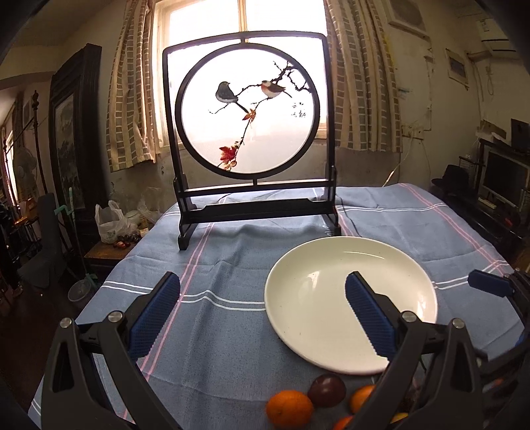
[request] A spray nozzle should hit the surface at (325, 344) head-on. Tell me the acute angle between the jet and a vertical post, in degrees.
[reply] 6
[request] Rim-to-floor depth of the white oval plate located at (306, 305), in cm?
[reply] 3
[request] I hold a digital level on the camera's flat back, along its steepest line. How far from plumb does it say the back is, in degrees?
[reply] 27
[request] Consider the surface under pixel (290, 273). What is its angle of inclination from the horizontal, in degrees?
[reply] 37
